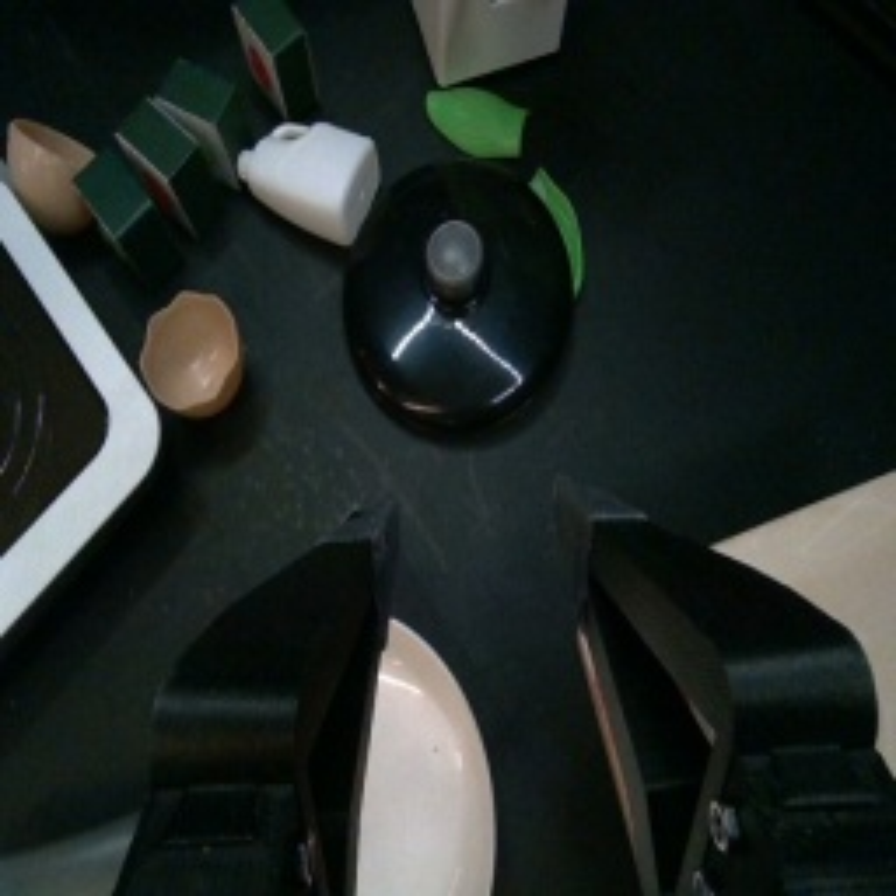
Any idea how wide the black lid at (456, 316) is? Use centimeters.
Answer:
9.8 cm.
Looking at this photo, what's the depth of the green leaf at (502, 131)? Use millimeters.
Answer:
291 mm.
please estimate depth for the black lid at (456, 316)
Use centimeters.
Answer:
25.0 cm.
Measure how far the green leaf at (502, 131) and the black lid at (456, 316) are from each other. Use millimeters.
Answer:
94 mm.
